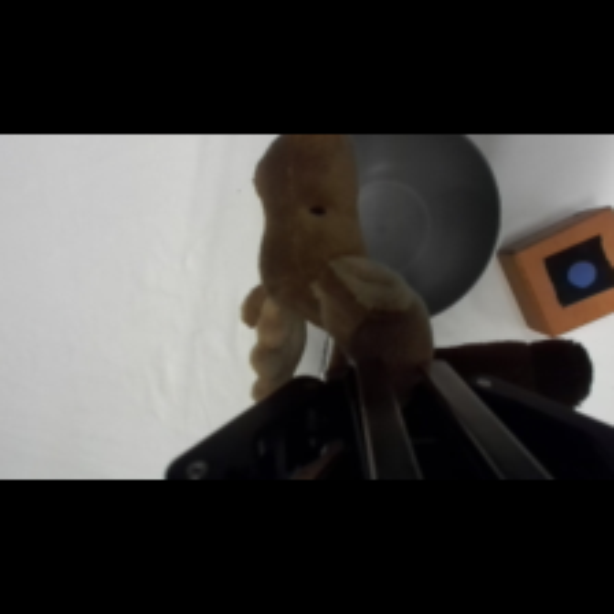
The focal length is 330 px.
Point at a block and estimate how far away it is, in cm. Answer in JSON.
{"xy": [560, 275], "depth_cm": 29.4}
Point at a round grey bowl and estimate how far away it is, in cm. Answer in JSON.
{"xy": [428, 204], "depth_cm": 32.6}
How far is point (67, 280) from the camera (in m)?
0.377
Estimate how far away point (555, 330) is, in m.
0.300
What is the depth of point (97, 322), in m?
0.381
